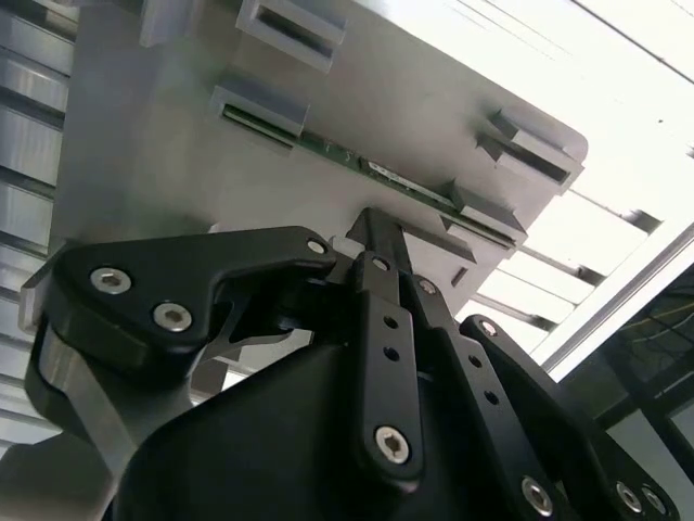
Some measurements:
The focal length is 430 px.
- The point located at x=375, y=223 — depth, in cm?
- about 16.4 centimeters
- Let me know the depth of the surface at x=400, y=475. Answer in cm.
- about 6.0 centimeters
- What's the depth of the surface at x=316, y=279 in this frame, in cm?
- about 12.0 centimeters
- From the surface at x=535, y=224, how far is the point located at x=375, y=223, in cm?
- about 10.6 centimeters
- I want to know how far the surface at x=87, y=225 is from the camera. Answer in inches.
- about 8.5 inches
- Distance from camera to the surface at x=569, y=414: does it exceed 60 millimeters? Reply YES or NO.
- YES
